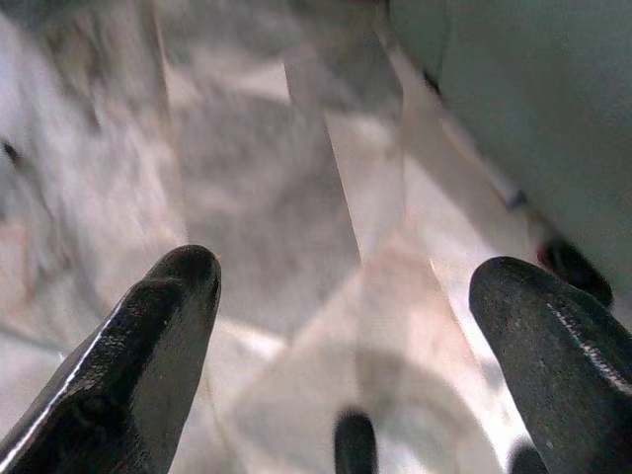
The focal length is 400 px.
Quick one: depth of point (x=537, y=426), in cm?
7.6 centimeters
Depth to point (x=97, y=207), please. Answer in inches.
30.8 inches
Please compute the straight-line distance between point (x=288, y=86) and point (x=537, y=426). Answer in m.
0.862 meters
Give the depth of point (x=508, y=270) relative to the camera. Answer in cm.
8.7 centimeters
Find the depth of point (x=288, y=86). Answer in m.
0.855 meters
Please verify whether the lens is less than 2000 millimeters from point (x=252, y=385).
yes
